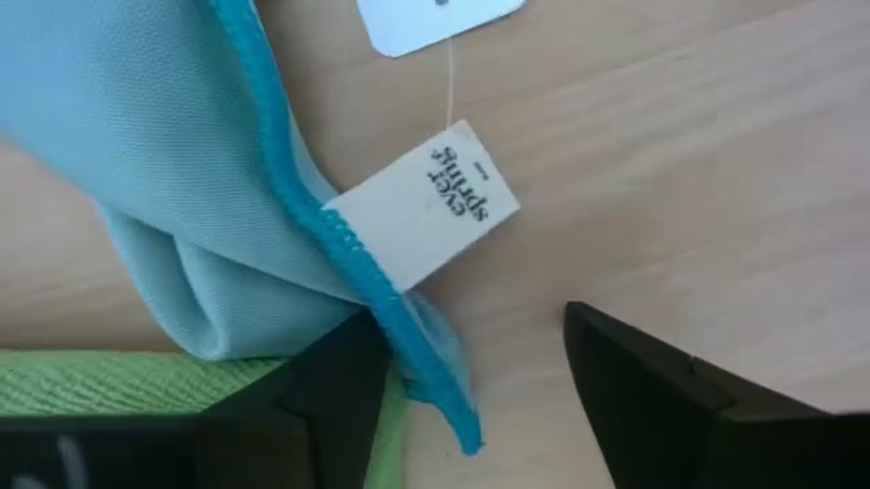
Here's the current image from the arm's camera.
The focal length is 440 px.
(1) What would it take, sideways and vertically, for the arm to point at the white tag @ column 424, row 204? Answer in cm.
Solution: The horizontal and vertical correction to target the white tag @ column 424, row 204 is 1.3 centimeters left and 3.3 centimeters up.
